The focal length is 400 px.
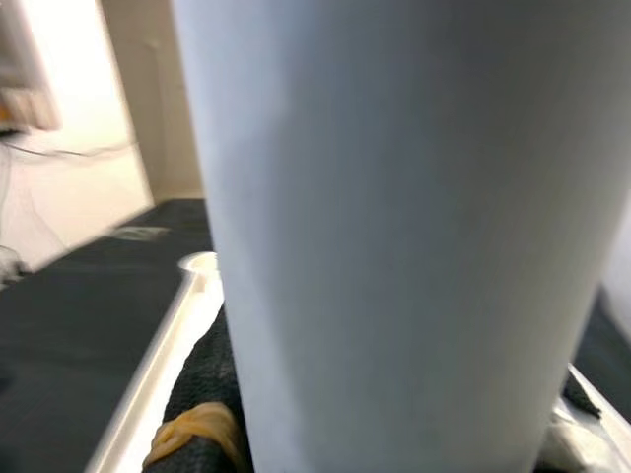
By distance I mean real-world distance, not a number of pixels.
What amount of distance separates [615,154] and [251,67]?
1.71 inches

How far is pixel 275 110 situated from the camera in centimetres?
4.5

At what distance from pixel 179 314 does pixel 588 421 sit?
0.405m

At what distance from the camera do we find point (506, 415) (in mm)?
58

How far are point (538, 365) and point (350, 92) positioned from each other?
0.151 feet

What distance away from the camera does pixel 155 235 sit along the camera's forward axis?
740mm

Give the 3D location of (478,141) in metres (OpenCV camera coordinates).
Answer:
(0.017, -0.010, 0.042)

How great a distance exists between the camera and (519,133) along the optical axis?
0.042 m

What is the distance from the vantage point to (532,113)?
0.136 feet

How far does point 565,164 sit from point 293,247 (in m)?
0.033

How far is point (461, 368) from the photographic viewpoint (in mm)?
53

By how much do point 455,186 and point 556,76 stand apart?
15 millimetres

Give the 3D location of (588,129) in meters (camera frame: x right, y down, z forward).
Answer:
(0.030, -0.011, 0.044)

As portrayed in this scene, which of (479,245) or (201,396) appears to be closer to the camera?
(479,245)

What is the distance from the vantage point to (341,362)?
0.054 metres

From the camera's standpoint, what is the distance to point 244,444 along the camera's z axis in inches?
2.59

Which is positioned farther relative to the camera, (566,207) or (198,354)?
(198,354)

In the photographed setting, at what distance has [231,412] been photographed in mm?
67

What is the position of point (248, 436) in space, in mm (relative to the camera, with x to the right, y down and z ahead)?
(-11, 35, 67)

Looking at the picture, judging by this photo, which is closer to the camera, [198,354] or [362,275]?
[362,275]

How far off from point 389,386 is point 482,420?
1.6cm
